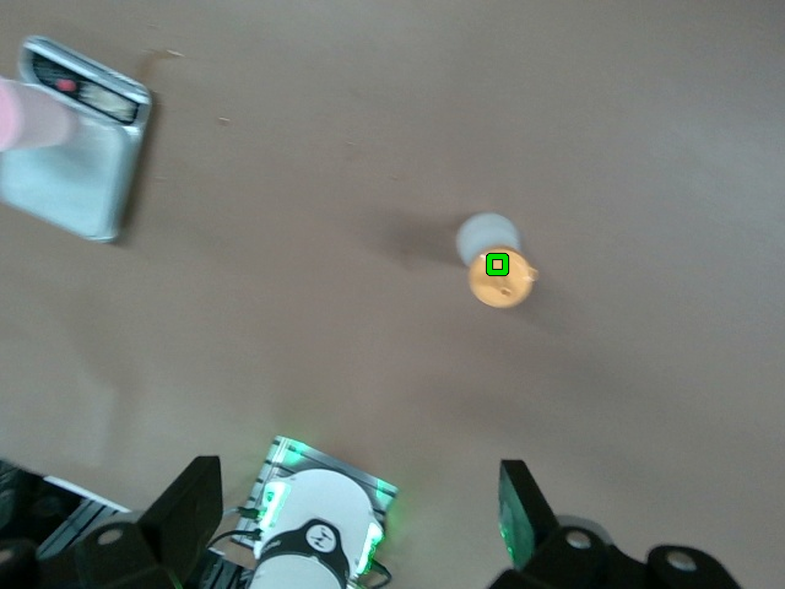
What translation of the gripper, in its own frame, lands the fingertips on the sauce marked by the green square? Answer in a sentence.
Relative to the gripper's fingertips, the sauce marked by the green square is positioned 10.1 centimetres right, 5.8 centimetres up and 25.5 centimetres forward.
